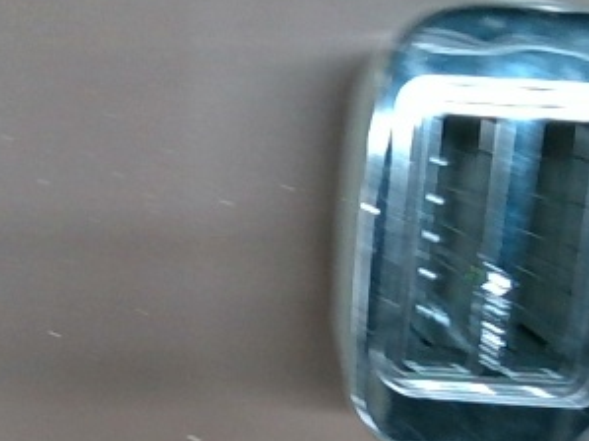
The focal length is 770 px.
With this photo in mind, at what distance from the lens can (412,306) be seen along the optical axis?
1.385 feet

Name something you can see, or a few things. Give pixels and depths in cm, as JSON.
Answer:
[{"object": "toaster", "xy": [509, 233], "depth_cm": 41.6}]

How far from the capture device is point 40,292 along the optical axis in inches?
23.44

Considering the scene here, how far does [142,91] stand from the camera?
581mm

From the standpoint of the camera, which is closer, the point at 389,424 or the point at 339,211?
the point at 389,424

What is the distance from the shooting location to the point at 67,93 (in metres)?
0.58

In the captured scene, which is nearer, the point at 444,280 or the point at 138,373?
the point at 444,280

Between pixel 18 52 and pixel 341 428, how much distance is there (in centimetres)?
38.4

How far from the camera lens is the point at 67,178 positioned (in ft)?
1.93

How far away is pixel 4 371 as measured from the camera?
601mm

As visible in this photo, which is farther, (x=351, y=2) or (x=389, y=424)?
(x=351, y=2)

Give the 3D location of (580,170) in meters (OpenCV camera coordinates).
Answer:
(0.154, -0.026, 0.429)

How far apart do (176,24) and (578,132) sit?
0.973ft

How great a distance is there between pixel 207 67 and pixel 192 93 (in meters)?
0.02

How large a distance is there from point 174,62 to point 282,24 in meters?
0.08

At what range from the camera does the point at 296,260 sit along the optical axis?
1.948ft

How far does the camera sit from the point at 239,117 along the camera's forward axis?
0.58 metres

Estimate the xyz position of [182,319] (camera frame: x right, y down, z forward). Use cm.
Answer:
(-8.9, 7.9, 59.8)
